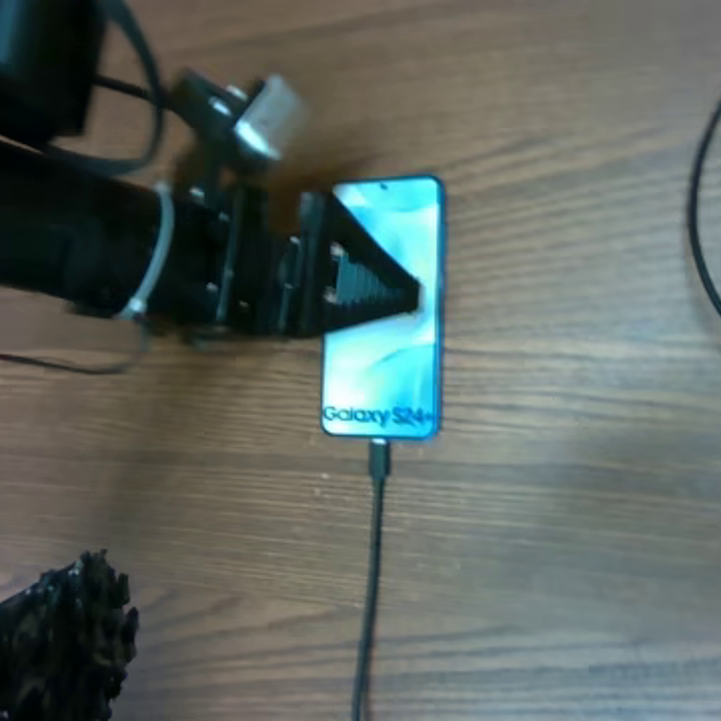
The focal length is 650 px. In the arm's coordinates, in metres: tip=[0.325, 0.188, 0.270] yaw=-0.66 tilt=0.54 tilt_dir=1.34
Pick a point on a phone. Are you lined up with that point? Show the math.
Phone: at (383, 357)
Where the gripper would land: (577, 448)
Offset right in the image ≈ -0.114 m
Offset up in the image ≈ 0.052 m
Image right, in the arm's axes = (cos(yaw), sin(yaw)) = (cos(-0.66), sin(-0.66)) = (0.790, -0.613)
Image up, in the arm's axes = (-sin(yaw), cos(yaw)) = (0.613, 0.790)
Move = offset right · image right + offset up · image up = -0.114 · (0.790, -0.613) + 0.052 · (0.613, 0.790) = (-0.058, 0.111) m
New position = tip + move = (0.325, 0.188) + (-0.058, 0.111) = (0.267, 0.299) m
Distance to move = √((-0.058)² + 0.111²) = 0.125 m
Lined up (within 0.02 m)? 0.125 ≥ 0.02, so no
